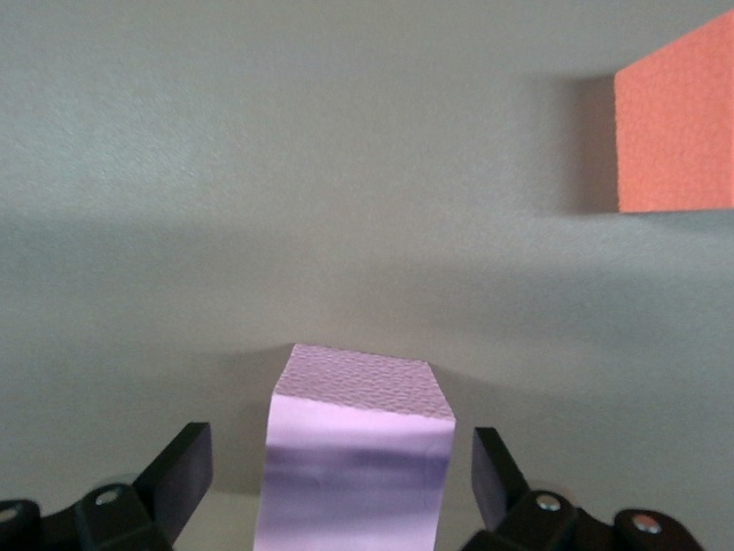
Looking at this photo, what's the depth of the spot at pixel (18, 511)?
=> I'd estimate 0.097 m.
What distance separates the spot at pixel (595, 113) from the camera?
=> Roughly 0.188 m from the viewpoint.
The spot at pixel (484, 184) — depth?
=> It's 0.189 m away.
